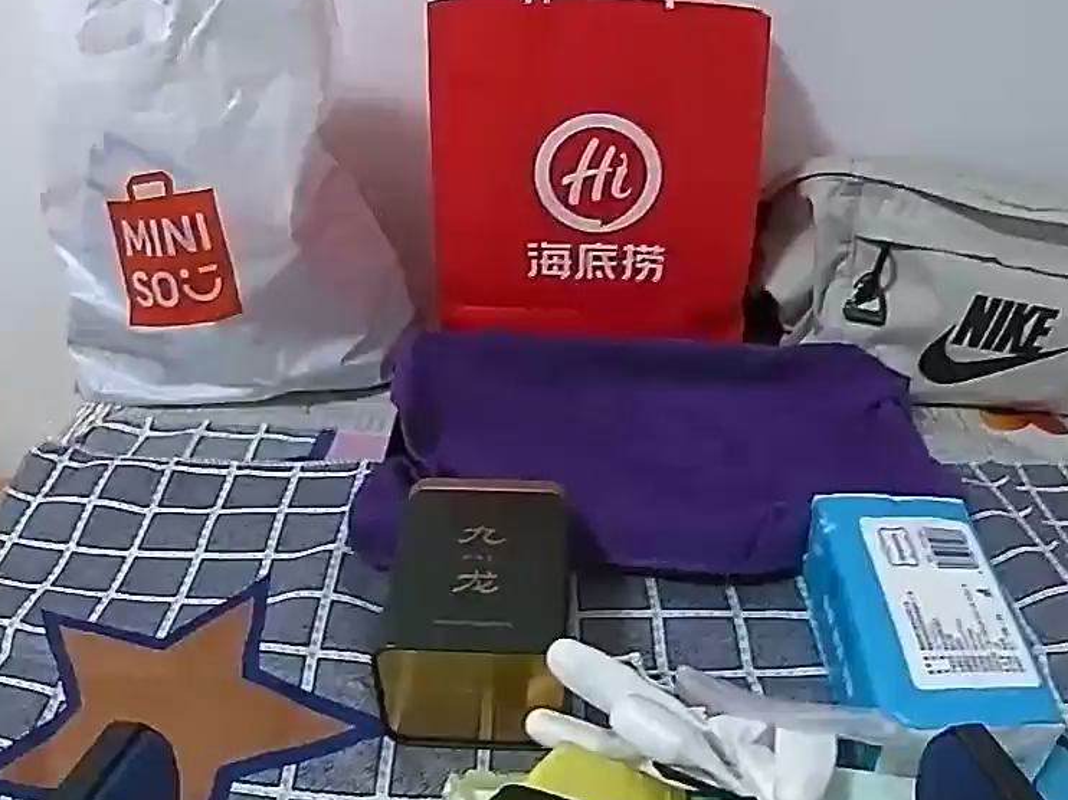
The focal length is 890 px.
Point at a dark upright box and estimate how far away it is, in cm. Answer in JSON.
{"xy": [472, 617], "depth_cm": 35.8}
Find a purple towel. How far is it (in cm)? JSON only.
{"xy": [652, 459], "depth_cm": 55.1}
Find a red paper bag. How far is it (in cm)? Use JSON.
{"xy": [602, 171], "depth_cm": 57.3}
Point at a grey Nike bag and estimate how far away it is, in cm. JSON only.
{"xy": [969, 287], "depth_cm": 59.7}
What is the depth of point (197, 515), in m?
0.501
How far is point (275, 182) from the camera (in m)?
0.492
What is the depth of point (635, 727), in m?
0.310
